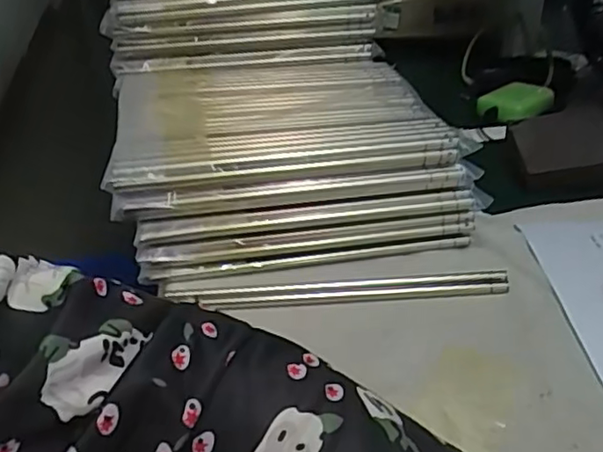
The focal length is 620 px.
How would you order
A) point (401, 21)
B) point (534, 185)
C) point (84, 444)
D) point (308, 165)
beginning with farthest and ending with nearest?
1. point (401, 21)
2. point (534, 185)
3. point (308, 165)
4. point (84, 444)

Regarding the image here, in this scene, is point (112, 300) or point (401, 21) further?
point (401, 21)

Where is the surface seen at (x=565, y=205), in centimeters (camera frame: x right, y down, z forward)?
(21.4, -1.7, 50.4)

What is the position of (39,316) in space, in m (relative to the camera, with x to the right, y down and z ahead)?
(-0.080, 0.028, 0.190)

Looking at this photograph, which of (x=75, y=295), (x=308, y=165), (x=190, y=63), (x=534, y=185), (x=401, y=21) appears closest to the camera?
(x=75, y=295)

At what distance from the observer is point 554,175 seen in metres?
0.517

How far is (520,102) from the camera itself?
0.671 m

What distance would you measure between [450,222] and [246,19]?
26.3 cm

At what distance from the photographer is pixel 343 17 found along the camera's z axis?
1.882 feet

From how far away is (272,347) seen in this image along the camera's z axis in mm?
218

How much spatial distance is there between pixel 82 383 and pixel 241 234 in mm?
247

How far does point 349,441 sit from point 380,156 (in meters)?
0.262

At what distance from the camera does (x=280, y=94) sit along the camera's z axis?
1.634ft

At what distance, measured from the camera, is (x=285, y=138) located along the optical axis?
1.467 ft

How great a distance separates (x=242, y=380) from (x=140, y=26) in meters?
0.417

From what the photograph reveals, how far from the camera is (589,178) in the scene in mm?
513

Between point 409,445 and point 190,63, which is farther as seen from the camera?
point 190,63

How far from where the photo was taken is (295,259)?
44.0 cm

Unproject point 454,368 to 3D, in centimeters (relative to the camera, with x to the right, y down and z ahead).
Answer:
(8.9, 8.3, 36.3)

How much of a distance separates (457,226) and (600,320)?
0.379 feet

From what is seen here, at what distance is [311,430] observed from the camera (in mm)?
196

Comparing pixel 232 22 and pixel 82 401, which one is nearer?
pixel 82 401

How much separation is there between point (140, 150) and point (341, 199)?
0.139m
